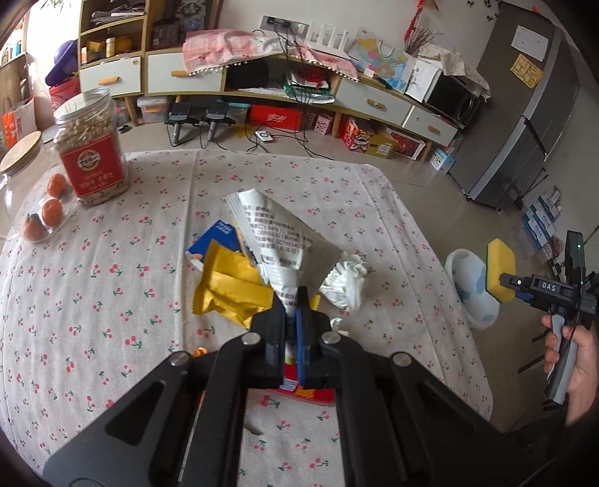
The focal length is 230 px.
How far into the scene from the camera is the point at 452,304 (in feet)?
0.979

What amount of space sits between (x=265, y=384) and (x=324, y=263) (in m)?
0.075

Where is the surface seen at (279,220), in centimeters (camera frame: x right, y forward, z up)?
(-0.5, 10.9, 0.7)

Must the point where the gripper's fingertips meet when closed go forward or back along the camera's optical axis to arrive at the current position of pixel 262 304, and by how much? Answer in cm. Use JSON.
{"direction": "forward", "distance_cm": 7.6}

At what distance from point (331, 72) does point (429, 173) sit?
0.950 metres

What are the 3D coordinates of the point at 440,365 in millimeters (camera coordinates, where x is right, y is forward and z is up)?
(202, 222, -174)

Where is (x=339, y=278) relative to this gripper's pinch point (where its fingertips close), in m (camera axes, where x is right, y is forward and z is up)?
(0.051, 0.098, -0.009)

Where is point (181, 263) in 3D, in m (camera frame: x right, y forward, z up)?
(-0.118, 0.230, -0.031)

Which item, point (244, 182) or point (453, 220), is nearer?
point (244, 182)

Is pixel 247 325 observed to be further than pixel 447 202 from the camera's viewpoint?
No

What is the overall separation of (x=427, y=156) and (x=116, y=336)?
6.389 feet

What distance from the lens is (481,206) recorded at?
1.379 metres

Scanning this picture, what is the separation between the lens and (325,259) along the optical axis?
4.92 inches

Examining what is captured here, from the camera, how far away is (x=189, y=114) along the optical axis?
0.889 meters

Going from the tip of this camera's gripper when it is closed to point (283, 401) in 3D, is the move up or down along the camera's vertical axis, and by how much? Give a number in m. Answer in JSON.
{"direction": "down", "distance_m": 0.121}

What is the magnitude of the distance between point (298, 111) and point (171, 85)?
65.5 centimetres

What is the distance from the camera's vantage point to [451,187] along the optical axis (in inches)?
53.49

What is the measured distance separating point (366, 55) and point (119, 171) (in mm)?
1367

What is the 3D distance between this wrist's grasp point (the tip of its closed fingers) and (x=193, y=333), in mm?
125

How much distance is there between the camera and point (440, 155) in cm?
140.3

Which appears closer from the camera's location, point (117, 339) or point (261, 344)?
point (261, 344)

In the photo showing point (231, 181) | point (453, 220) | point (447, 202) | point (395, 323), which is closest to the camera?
point (395, 323)

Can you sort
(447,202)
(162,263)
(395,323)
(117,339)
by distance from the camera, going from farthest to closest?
(447,202) → (395,323) → (162,263) → (117,339)

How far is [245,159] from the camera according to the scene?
373 millimetres

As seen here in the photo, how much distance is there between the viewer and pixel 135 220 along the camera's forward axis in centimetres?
24.6

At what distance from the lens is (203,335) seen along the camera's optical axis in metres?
0.196

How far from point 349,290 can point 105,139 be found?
1.073 feet
